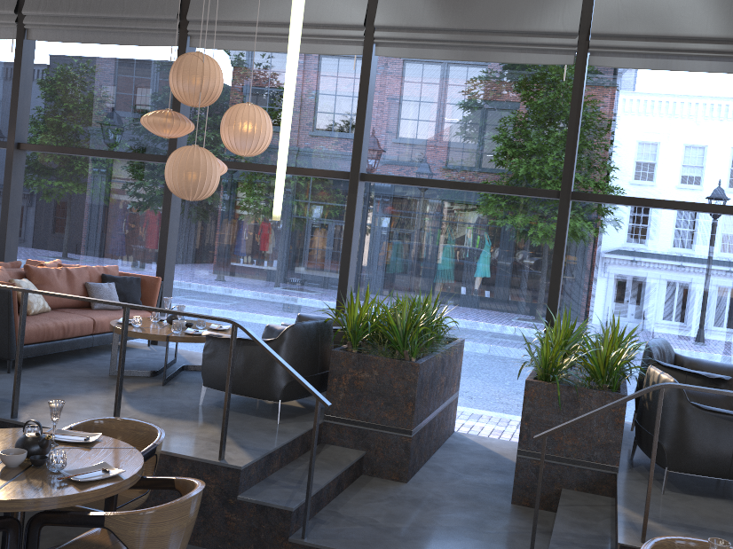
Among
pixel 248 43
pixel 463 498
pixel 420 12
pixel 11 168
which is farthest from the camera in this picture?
pixel 11 168

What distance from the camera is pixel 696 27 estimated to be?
6.80 m

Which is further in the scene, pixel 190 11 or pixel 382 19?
pixel 190 11

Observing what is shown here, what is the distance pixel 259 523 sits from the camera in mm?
4679

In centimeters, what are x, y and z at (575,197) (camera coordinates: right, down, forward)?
(194, -72, 723)

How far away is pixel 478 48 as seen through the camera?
746 centimetres

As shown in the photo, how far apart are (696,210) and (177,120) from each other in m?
4.65

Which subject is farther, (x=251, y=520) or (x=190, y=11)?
(x=190, y=11)

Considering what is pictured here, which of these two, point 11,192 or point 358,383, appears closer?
point 358,383

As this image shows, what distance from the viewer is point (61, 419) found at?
17.4 feet

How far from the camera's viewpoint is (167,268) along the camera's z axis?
8.53 meters

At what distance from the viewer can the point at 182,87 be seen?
6834 mm

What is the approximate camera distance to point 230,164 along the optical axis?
828 cm

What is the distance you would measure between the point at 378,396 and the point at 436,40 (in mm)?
3616

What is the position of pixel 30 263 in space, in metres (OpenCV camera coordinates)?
(-3.72, -0.12, 8.86)

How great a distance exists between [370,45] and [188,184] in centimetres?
239

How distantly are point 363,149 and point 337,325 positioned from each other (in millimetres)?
1771

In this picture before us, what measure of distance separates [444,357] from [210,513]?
2555 millimetres

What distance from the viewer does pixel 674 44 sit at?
22.6 feet

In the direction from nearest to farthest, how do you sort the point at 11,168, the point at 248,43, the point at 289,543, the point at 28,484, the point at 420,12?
the point at 28,484, the point at 289,543, the point at 420,12, the point at 248,43, the point at 11,168

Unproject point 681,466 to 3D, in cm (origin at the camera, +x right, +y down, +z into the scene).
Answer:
(200, 121, 492)

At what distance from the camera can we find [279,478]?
16.7ft

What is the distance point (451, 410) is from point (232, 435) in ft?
8.43
